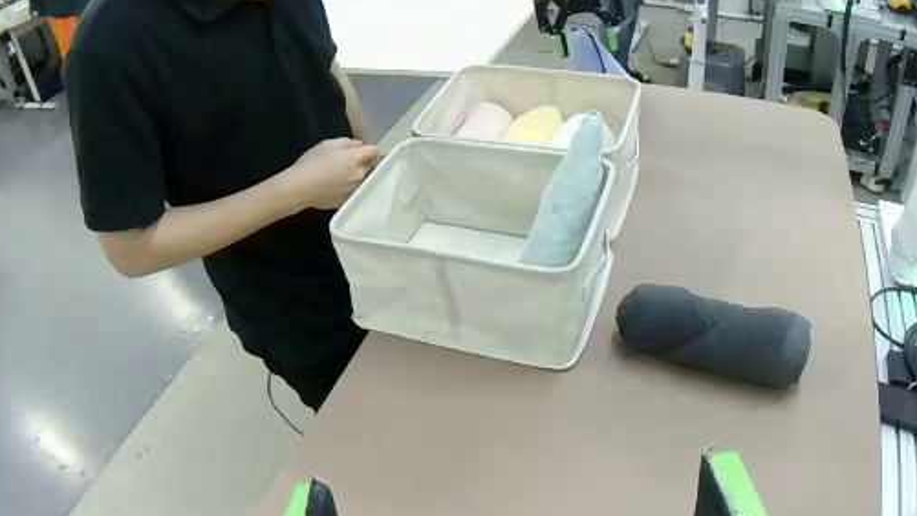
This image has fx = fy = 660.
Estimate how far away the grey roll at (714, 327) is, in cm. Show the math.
True size ≈ 7.5 cm
Edge pixels: (705, 370), (720, 300)
Apparent size = √((720 - 705)² + (370 - 300)²) = 72 px
Depth = focal length × true size / apparent size = 660 × 7.5 / 72 = 68.8 cm
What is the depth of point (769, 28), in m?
2.267
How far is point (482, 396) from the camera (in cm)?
69.8
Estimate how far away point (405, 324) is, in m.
0.758
